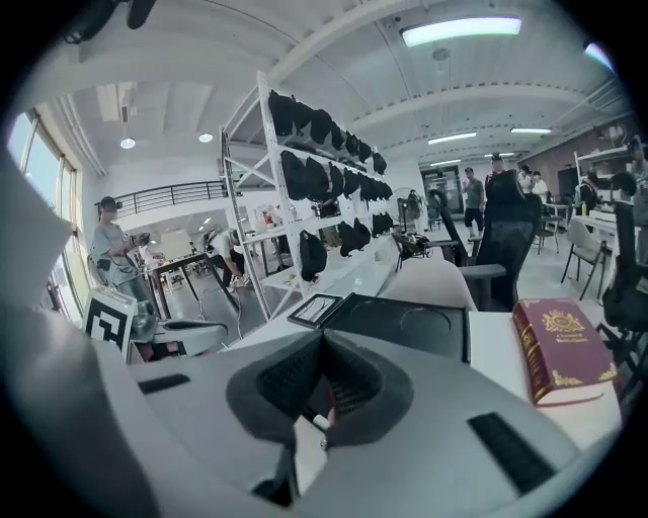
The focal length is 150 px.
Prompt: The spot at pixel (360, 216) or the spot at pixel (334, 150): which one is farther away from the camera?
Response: the spot at pixel (360, 216)

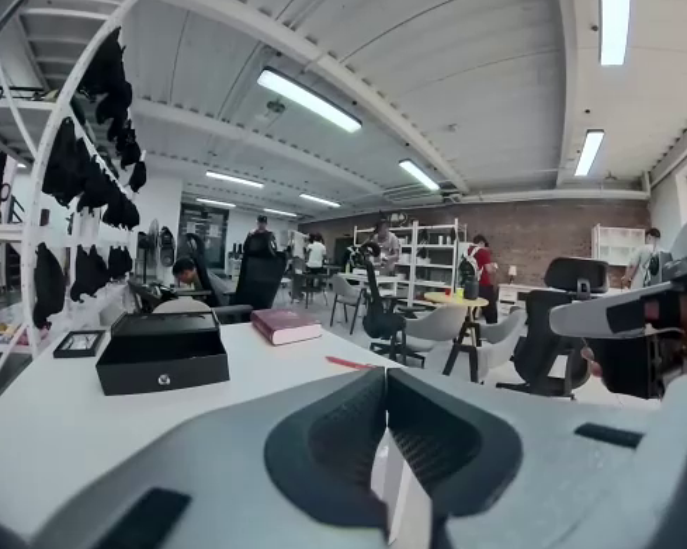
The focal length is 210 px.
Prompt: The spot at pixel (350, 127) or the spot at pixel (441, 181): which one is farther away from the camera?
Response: the spot at pixel (441, 181)

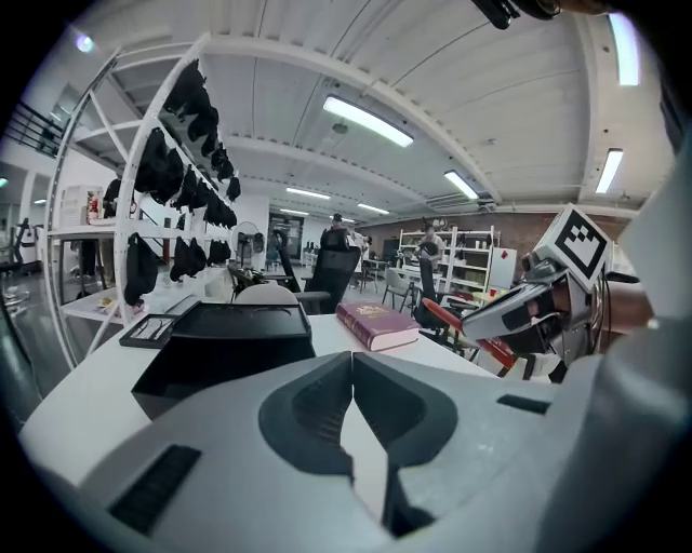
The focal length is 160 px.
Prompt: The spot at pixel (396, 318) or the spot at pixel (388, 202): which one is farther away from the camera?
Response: the spot at pixel (388, 202)

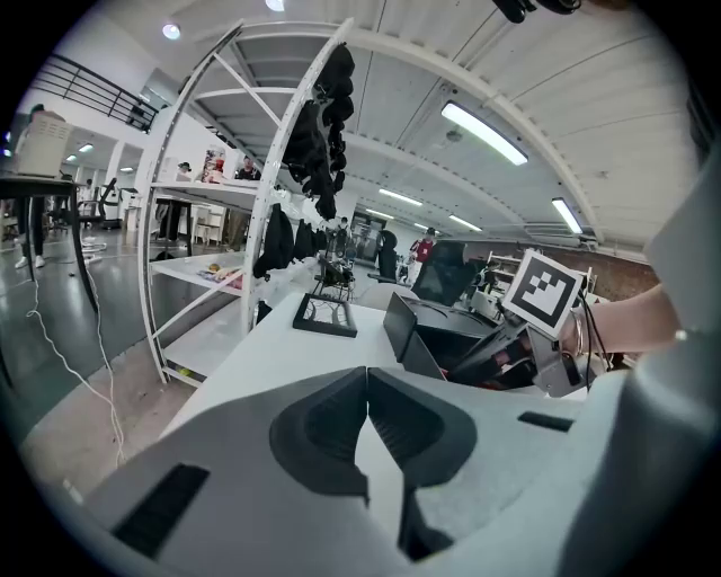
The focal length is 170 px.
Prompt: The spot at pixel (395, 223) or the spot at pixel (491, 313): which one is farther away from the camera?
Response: the spot at pixel (395, 223)

